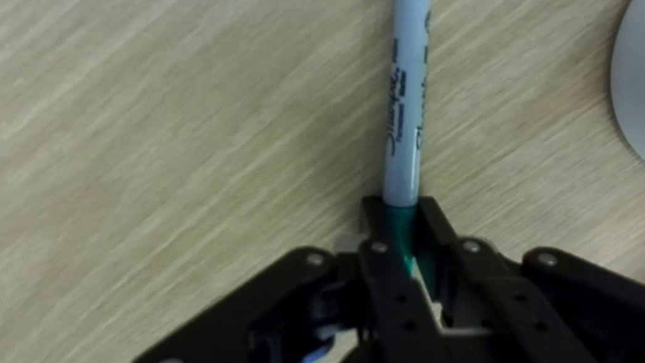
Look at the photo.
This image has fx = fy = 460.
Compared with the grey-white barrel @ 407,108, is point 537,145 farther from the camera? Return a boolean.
true
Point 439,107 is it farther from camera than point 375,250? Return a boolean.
true
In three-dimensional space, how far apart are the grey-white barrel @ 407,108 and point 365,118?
about 0.7in
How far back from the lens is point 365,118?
about 6.4in
